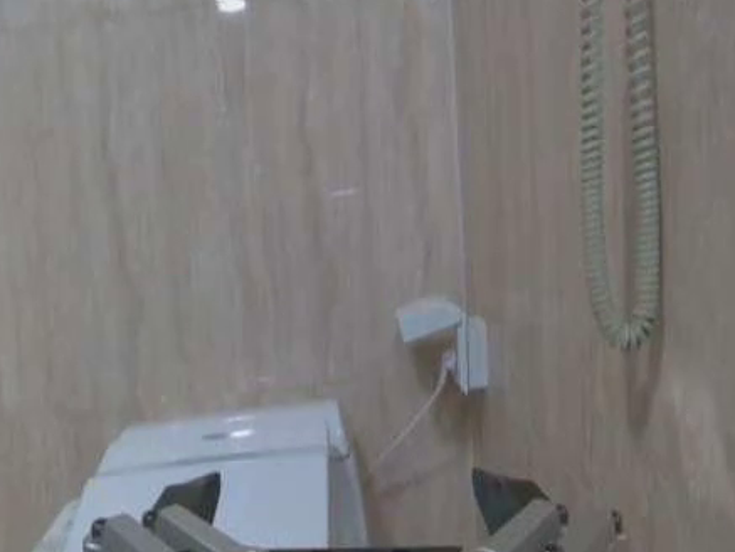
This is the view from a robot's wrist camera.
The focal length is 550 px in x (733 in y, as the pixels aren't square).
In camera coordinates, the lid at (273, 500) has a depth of 74.4 cm.
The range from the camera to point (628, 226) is 53.7 cm.
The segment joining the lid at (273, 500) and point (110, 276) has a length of 55.6 cm.
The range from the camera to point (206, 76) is 105.9 cm.
